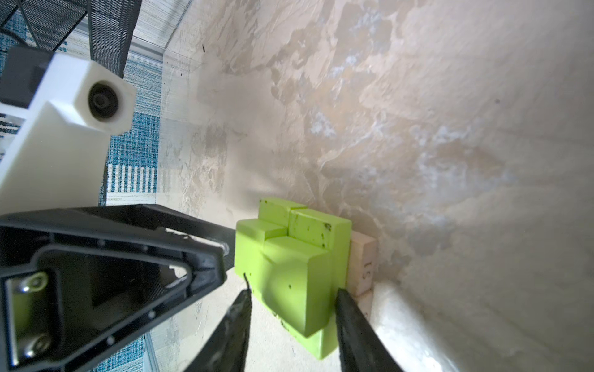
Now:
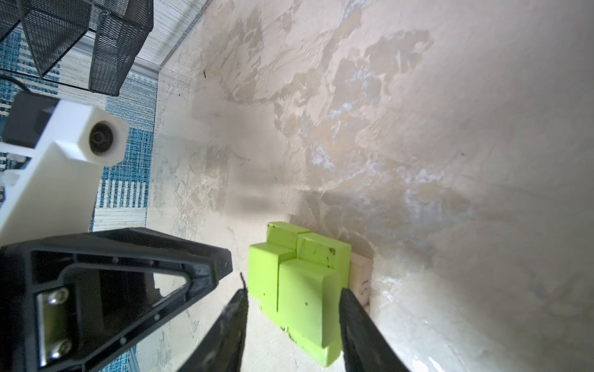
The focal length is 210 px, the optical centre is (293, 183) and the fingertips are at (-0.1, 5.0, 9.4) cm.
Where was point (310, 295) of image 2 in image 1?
[294, 277]
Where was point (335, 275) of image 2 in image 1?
[328, 256]
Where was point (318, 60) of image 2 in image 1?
[318, 11]
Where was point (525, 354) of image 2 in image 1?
[575, 357]
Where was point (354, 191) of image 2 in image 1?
[358, 160]
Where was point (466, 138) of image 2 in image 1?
[504, 79]
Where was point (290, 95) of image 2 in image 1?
[288, 57]
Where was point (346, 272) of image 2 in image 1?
[345, 252]
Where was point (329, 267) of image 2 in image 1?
[323, 246]
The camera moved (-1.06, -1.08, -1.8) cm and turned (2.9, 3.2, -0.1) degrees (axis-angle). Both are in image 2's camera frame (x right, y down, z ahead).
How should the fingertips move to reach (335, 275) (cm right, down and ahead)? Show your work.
In image 1: (328, 256)
Lens distortion: small
Corrected for the turn = (328, 256) rotated by (-2.9, -3.2, 0.1) degrees = (316, 268)
Parallax in x = 316 − 335 = -19 px
Pixels from centre = 316 − 293 = 23 px
Depth = (focal length × move right − pixels from centre × move ahead) ÷ parallax = (210 × (-1.06) − 23 × (-1.8)) ÷ (-19) = (-222.6 − (-41.4)) ÷ (-19) = -181.2 ÷ (-19) = 9.5 cm
Right of the camera ≈ 1.9 cm
Down from the camera ≈ 3.9 cm
From the fingertips = (right, down, depth) − fingertips = (1.9, 3.9, 9.5) − (-0.1, 5.0, 9.4) = (2.0, -1.1, 0.1) cm
Between the fingers? maybe
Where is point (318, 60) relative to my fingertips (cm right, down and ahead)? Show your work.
In image 1: (318, 11)
Lens distortion: small
Corrected for the turn = (318, 11) rotated by (-2.9, -3.2, 0.1) degrees = (306, 29)
Parallax in y = 29 − 60 = -31 px
Pixels from centre = 29 − 183 = -154 px
Depth = (focal length × move down − pixels from centre × move ahead) ÷ parallax = (210 × (-1.08) − (-154) × (-1.8)) ÷ (-31) = (-226.8 − 277.2) ÷ (-31) = -504 ÷ (-31) = 16.3 cm
Right of the camera ≈ 1.9 cm
Down from the camera ≈ -8.9 cm
From the fingertips = (right, down, depth) − fingertips = (1.9, -8.9, 16.3) − (-0.1, 5.0, 9.4) = (2.0, -13.9, 6.9) cm
Between the fingers? no
